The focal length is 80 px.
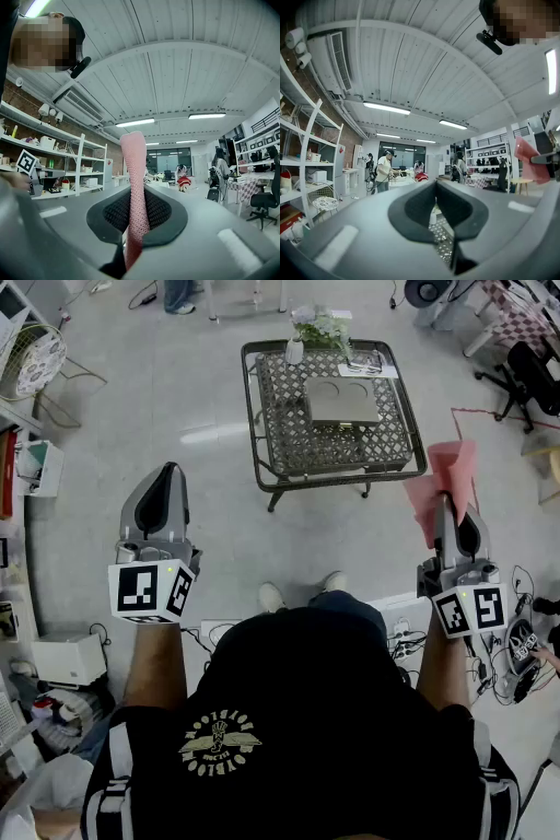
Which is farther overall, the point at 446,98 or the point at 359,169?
the point at 359,169

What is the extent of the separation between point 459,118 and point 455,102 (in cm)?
100.1

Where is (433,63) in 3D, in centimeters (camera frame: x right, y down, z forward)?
(18.8, -139.5, 116.9)

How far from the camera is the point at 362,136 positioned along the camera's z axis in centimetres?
450.5

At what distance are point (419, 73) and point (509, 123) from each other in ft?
11.93

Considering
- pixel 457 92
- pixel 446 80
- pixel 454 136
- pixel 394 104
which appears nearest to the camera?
pixel 446 80

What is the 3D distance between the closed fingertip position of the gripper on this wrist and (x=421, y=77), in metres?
1.95

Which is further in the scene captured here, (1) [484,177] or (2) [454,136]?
(2) [454,136]

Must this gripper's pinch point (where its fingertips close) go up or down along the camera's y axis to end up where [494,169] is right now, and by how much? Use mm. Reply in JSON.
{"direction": "down", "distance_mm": 1503}

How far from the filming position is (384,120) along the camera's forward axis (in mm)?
3450

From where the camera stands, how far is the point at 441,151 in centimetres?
573.2

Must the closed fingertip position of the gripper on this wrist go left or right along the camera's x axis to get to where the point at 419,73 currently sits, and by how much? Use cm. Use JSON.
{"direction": "left", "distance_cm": 8.8}

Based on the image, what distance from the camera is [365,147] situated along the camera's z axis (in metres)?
4.92

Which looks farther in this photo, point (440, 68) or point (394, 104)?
point (394, 104)

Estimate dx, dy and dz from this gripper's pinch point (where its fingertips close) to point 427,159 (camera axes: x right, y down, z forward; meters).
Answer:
(0.467, 1.295, 5.495)

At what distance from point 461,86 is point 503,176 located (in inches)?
95.29

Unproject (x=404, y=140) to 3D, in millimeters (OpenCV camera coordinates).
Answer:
(-994, 18, 5477)

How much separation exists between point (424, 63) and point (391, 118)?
7.985 ft

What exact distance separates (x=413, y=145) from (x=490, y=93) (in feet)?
16.10

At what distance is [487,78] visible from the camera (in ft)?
3.29

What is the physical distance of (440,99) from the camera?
2077 mm

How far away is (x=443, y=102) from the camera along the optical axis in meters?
2.14

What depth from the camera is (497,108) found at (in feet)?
6.20

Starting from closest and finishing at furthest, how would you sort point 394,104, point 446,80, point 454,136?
point 446,80, point 394,104, point 454,136

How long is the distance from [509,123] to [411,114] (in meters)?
3.75

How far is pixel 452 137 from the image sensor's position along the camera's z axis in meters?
5.08

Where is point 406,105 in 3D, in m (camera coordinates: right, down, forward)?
(-0.428, -1.058, 2.436)
